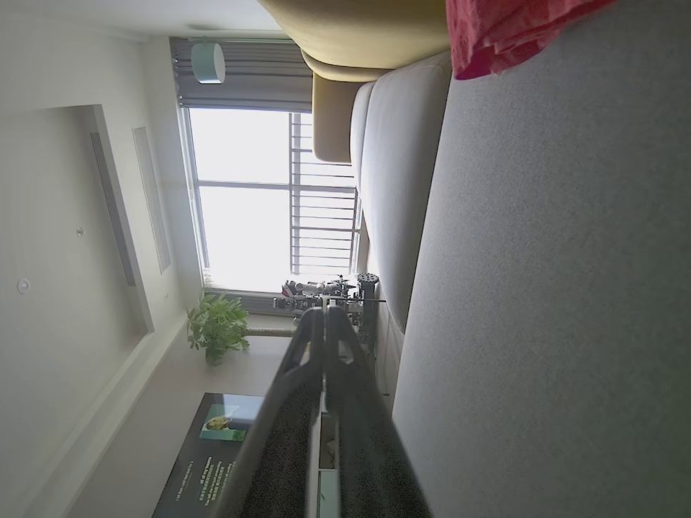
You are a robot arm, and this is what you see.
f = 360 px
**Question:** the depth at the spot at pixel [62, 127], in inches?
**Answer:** Around 92.3 in.

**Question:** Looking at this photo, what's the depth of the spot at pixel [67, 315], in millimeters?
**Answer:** 2347 mm.

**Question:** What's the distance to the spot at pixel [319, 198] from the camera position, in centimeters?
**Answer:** I'd estimate 425.8 cm.

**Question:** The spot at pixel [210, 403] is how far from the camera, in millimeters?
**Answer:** 3032 mm or so.

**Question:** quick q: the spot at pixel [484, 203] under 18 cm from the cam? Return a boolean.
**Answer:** False

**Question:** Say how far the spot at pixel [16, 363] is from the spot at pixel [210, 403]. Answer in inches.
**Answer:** Somewhere around 60.1 in.

